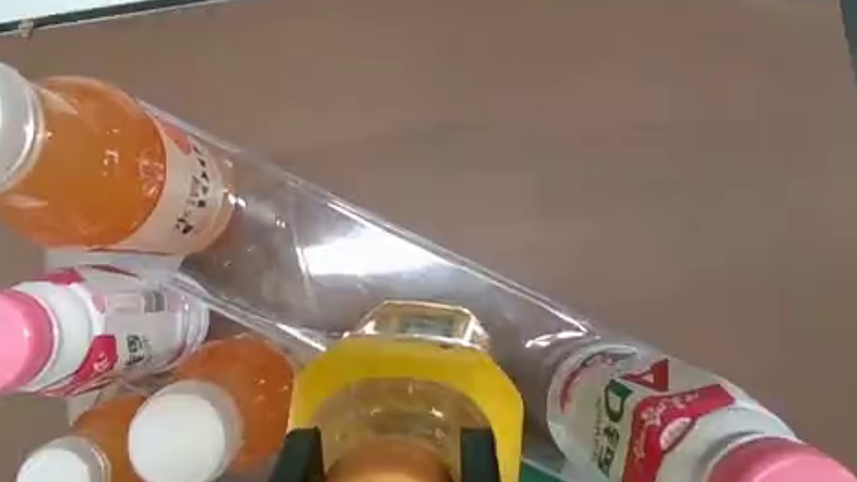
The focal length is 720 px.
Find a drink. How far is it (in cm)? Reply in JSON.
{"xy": [76, 167], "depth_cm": 23.1}
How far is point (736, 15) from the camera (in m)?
0.601
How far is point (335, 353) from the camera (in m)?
0.191
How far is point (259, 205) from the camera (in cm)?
38.9
